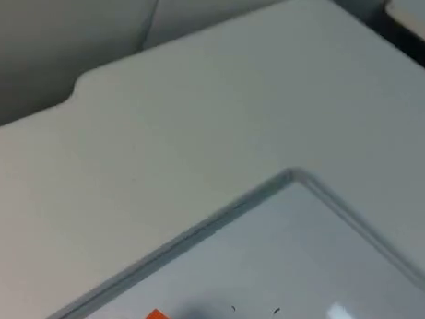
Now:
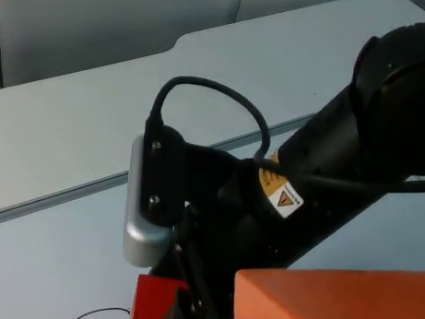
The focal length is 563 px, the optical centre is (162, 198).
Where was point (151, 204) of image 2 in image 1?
out of view
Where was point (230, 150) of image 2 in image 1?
[167, 264]
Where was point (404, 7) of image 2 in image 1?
[333, 15]
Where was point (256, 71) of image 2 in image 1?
[183, 125]
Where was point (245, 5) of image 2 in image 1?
[157, 25]
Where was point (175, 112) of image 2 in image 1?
[87, 206]
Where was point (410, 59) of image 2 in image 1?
moved
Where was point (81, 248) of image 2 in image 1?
out of view
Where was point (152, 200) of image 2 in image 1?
out of view
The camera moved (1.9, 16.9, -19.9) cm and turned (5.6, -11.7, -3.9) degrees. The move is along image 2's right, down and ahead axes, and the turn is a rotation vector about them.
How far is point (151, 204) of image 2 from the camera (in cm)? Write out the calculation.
Same point in image 1: out of view, so can't triangulate
Estimated depth ≈ 29.1 cm
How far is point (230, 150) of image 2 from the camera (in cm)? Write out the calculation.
Same point in image 1: (167, 264)
Lens distortion: small
With the camera's turn undone = (167, 264) rotated by (-5.6, 11.7, 3.9) degrees = (278, 327)
Parallax in y = 327 − 150 = 177 px
Pixels from centre = 327 − 198 = 129 px
Depth = (focal length × move down − pixels from centre × move ahead) ÷ parallax = (563 × 16.9 − 129 × (-19.9)) ÷ 177 = (9514.7 − (-2567.1)) ÷ 177 = 12081.8 ÷ 177 = 68.3 cm
